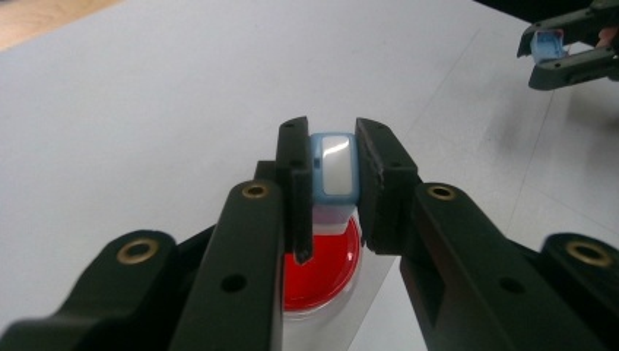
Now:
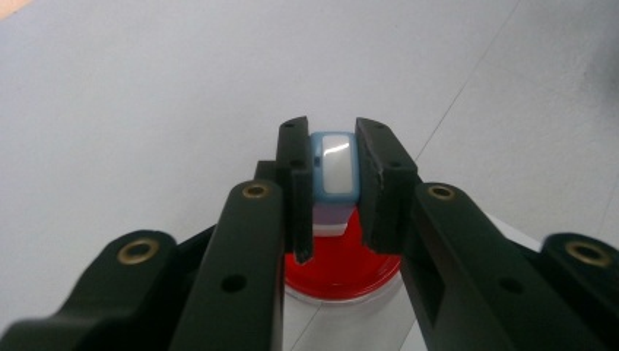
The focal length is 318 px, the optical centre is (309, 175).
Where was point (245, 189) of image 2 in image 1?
on the gripper
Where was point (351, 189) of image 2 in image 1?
moved
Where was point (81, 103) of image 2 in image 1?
[71, 132]
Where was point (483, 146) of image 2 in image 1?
hidden
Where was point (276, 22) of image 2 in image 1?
[253, 79]
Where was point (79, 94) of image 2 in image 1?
[70, 124]
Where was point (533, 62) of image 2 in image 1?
[453, 127]
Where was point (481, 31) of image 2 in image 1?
[415, 101]
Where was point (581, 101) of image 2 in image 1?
[487, 160]
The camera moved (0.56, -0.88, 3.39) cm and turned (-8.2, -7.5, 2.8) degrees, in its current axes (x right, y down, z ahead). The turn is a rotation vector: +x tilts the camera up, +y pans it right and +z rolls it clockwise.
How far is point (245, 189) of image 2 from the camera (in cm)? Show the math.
Match in image 1: it moves with the camera, so can't triangulate
Estimated depth ≈ 8.0 cm
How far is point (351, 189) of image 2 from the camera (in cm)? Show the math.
Match in image 1: it moved, so can't triangulate
Estimated depth ≈ 10.1 cm
